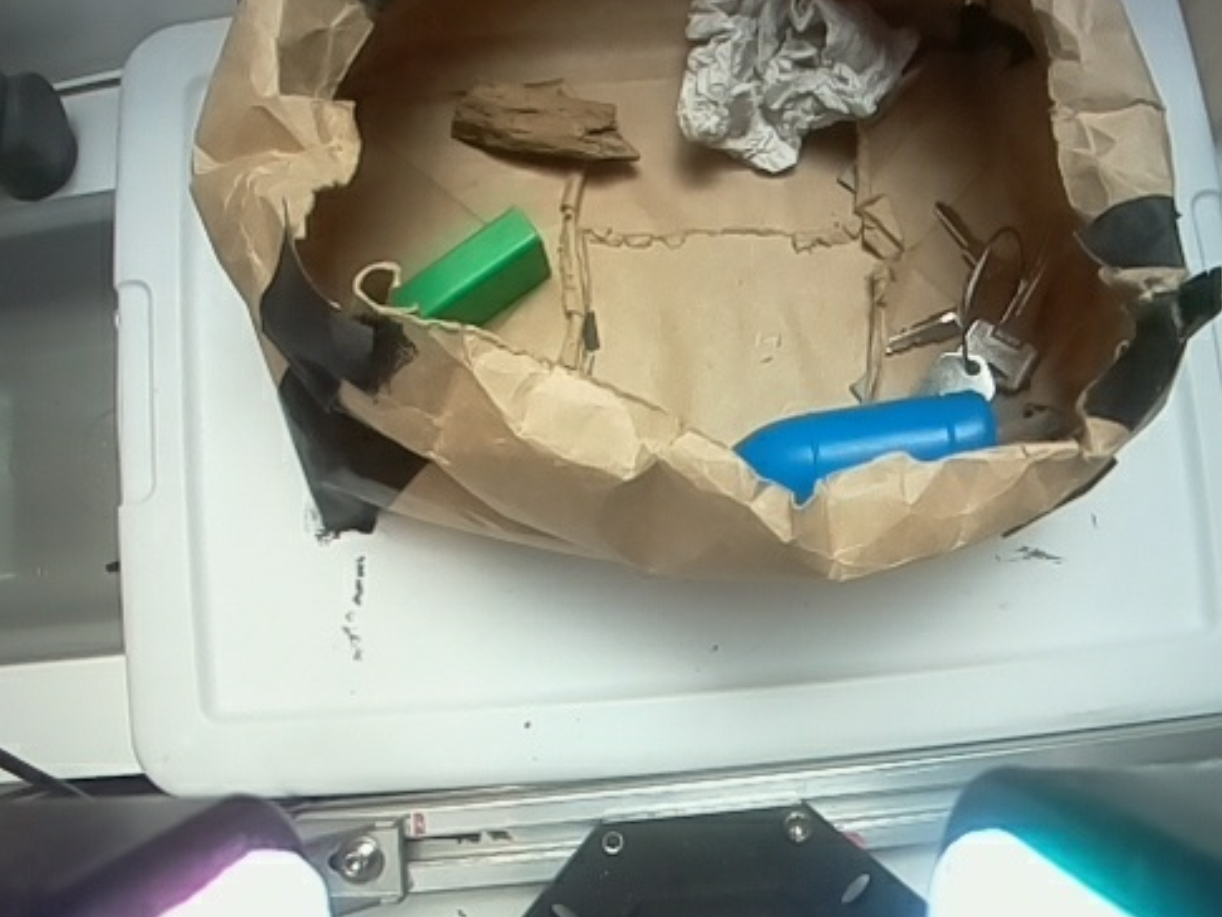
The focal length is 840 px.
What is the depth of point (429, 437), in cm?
19.8
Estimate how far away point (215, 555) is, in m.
0.304
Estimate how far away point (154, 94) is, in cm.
31.8
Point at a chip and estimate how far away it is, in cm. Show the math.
Position in the image: (540, 119)
Edges: (455, 111), (618, 127)
Size in pixels = √((618 − 455)² + (127 − 111)²) = 164 px
Actual size ≈ 6.0 cm
Distance = focal length × actual size / size in pixels = 840 × 6.0 / 164 = 30.7 cm
